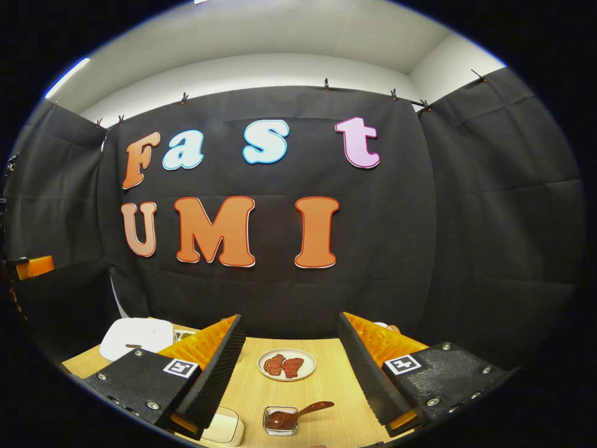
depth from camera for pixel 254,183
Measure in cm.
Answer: 72.1cm
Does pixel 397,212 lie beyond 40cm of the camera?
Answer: Yes
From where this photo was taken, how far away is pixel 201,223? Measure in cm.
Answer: 71.9cm
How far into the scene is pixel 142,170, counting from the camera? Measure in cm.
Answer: 69.8cm
